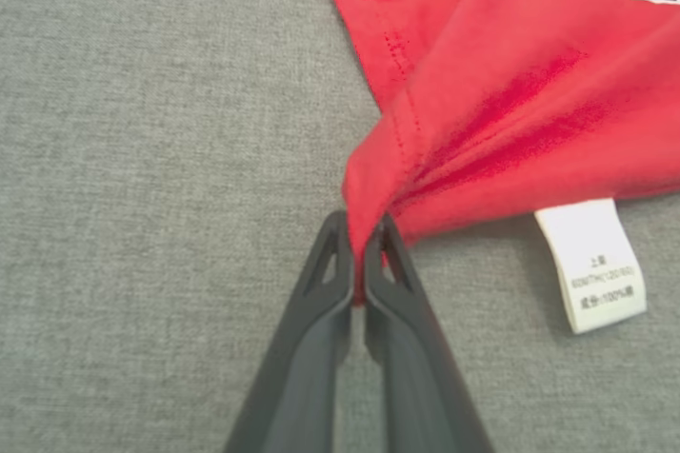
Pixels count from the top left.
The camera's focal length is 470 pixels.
Please estimate the real-world length of the small white label, taking its longest visible dimension.
(A) 6.2 centimetres
(B) 3.5 centimetres
B
Need depth of the small white label from the camera.
(A) 24.6 centimetres
(B) 12.7 centimetres
B
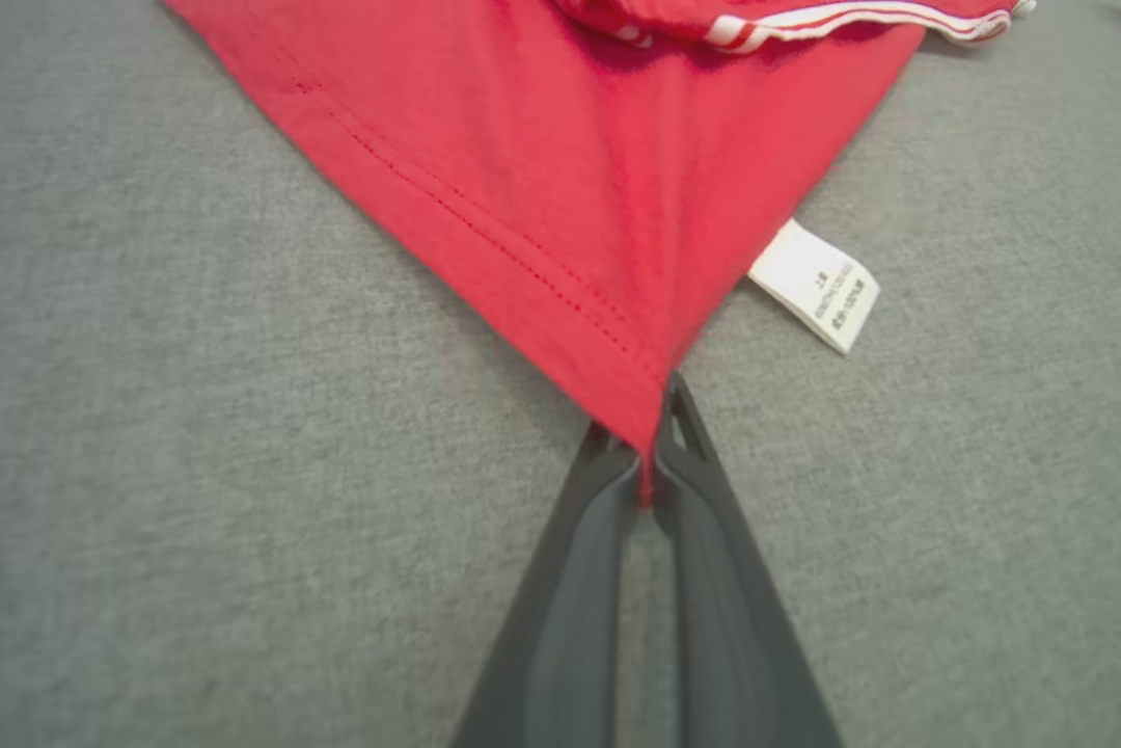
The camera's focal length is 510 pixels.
Need depth of the small white label located at column 818, row 282 from the camera.
(A) 12.7 centimetres
(B) 57.4 centimetres
(C) 34.7 centimetres
(D) 21.0 centimetres
A
